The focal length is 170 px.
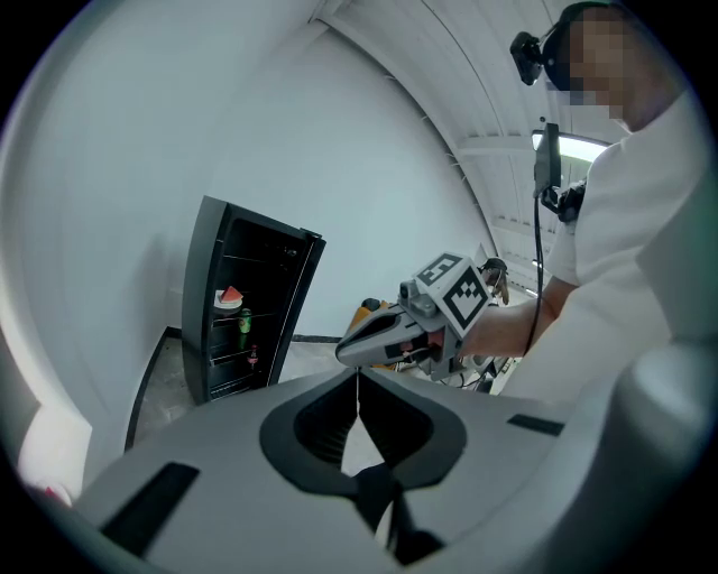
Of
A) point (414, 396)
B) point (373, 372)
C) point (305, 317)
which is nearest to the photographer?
point (414, 396)

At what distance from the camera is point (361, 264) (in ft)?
5.572

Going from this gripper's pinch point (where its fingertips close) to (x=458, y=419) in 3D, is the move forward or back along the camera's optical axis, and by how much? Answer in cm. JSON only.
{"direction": "back", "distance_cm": 6.1}

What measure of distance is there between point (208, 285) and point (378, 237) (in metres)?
1.496

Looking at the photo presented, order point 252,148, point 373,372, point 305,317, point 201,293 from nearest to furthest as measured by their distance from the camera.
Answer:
1. point 373,372
2. point 201,293
3. point 252,148
4. point 305,317

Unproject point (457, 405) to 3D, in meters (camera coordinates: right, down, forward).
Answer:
(0.043, 0.052, 0.059)

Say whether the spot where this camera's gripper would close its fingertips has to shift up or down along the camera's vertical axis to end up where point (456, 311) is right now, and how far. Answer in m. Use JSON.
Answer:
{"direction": "up", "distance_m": 0.027}

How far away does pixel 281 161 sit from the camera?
981 mm

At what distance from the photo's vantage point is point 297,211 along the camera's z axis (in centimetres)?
119.2

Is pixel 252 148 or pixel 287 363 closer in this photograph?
pixel 252 148

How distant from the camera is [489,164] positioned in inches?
61.47

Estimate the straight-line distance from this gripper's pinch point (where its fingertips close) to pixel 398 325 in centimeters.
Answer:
9.4

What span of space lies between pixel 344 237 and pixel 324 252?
0.232 meters

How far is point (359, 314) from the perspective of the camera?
188.9cm

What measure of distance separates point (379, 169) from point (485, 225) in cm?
278.2

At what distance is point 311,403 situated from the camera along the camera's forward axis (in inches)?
2.55

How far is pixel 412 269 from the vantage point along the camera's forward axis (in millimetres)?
2145

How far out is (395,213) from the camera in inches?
65.14

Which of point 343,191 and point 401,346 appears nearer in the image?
point 401,346

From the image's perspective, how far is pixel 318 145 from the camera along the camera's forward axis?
41.13 inches

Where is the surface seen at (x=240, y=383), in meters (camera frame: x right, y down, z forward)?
(-0.682, 0.571, 0.780)

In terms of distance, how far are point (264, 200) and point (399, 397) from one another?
4.469 feet

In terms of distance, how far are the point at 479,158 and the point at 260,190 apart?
2.488m

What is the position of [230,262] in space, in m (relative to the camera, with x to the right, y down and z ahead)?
(-0.613, -0.109, 0.694)

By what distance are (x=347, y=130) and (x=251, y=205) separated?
962mm

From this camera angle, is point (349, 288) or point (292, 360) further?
point (349, 288)

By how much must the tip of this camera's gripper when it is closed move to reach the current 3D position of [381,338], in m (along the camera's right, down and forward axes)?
(0.019, 0.007, 0.078)
